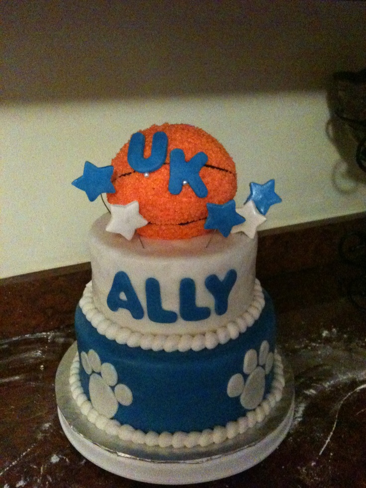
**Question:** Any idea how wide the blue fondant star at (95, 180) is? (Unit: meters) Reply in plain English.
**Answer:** Close to 0.049 meters.

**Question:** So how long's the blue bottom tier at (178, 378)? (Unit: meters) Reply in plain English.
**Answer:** around 0.246 meters

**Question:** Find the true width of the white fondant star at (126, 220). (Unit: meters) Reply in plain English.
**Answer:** I'd estimate 0.045 meters.

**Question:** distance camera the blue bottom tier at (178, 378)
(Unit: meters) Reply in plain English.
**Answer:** I'd estimate 0.781 meters.

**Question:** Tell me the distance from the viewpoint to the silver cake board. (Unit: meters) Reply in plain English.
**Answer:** Estimated at 0.784 meters.

